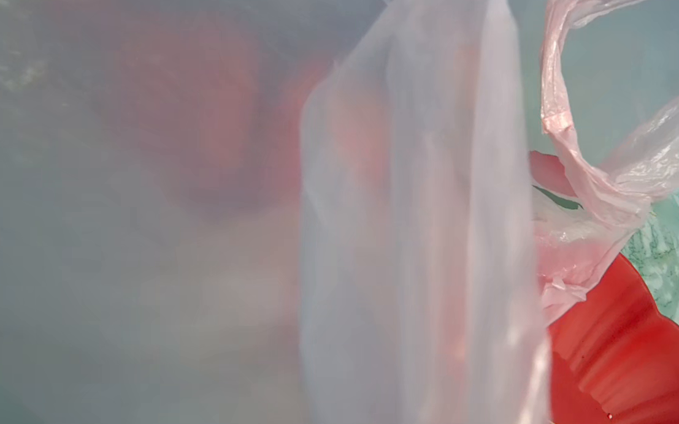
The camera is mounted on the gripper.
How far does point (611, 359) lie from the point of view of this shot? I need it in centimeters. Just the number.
25.4
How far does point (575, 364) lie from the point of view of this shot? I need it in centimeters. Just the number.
25.9
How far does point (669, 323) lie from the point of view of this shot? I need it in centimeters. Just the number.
23.6
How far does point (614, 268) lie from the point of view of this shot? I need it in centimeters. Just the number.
24.3
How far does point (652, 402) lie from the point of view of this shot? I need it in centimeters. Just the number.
24.4
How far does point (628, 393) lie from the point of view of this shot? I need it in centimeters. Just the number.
25.0
